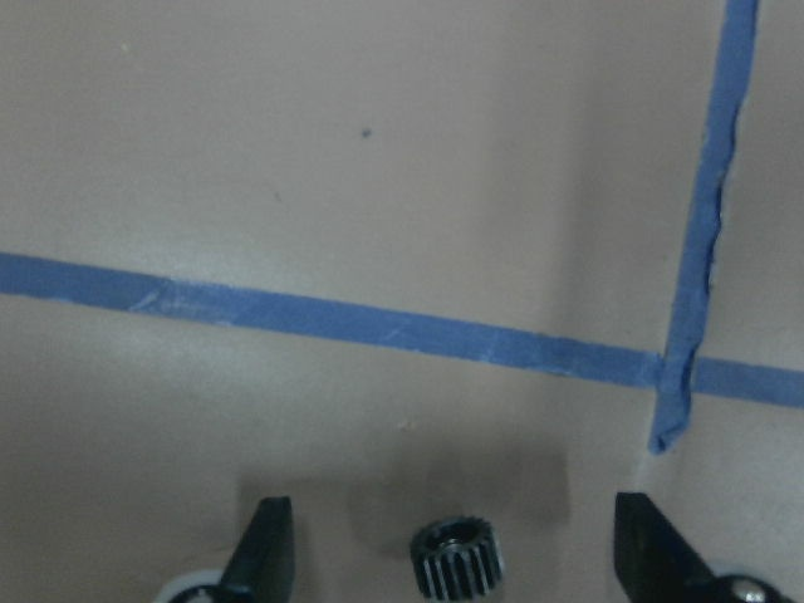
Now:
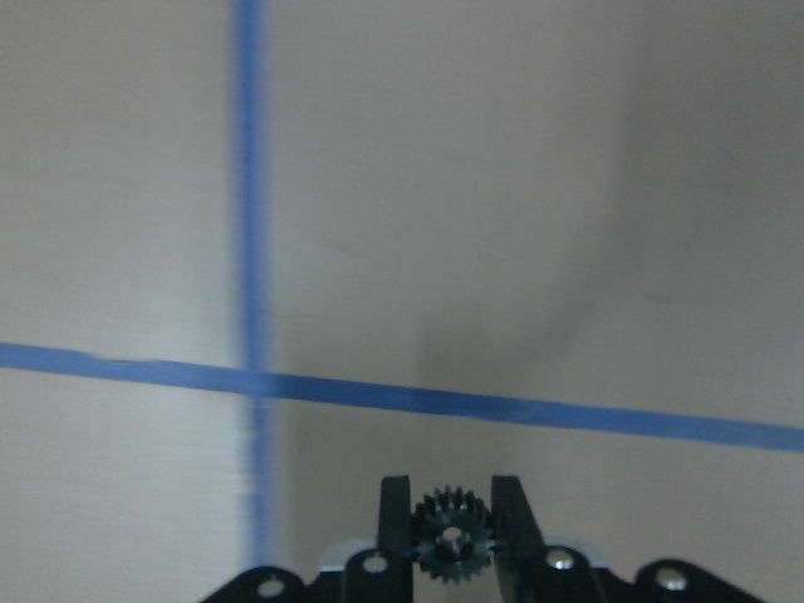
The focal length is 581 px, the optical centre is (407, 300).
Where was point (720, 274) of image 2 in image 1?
[347, 83]
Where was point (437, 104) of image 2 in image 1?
out of view
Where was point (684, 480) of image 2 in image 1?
[303, 410]
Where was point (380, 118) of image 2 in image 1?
out of view
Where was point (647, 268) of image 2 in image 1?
[237, 65]
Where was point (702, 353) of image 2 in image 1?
[325, 205]
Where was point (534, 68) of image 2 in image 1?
out of view
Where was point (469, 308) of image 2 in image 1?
out of view
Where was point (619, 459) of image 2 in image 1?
[202, 370]
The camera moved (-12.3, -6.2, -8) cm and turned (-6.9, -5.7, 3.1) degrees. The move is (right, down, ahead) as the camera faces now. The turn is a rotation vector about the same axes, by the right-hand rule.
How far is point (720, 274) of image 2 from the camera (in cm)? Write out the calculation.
Match in image 1: (347, 83)
Lens distortion: small
With the camera's turn undone = (347, 83) rotated by (6.9, 5.7, -3.1) degrees = (389, 3)
Disparity in x = 389 - 720 = -331 px
Pixels from centre = 389 - 407 = -18 px
Depth = (focal length × move right - pixels from centre × move ahead) / disparity = (581 × (-12.3) - (-18) × (-8)) / (-331) = (-7146.3 - 144) / (-331) = -7290.3 / (-331) = 22.0 cm
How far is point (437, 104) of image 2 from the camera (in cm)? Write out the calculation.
Match in image 1: out of view, so can't triangulate
Depth by eye ≈ 21.3 cm
